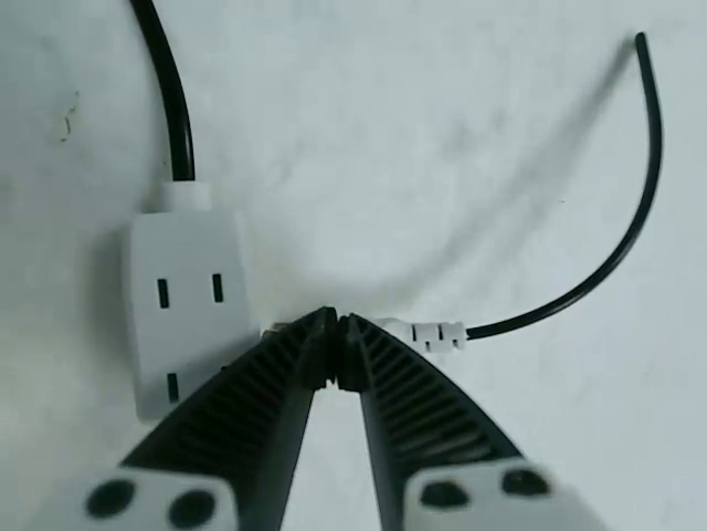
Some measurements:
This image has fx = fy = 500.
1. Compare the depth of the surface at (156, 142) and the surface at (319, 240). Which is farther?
The surface at (319, 240).
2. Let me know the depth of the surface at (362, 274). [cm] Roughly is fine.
17 centimeters.
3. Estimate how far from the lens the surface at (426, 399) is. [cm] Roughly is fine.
10 centimeters.
